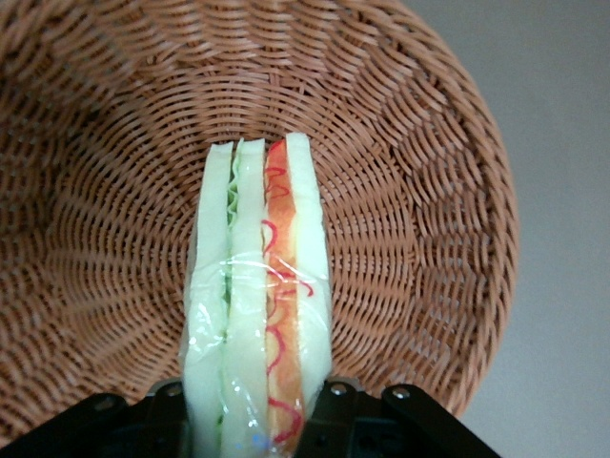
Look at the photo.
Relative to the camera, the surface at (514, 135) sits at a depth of twenty-four centimetres.
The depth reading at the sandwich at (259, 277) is twelve centimetres.
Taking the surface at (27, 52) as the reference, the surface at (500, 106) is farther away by eight centimetres.
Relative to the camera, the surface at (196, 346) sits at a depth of eleven centimetres.
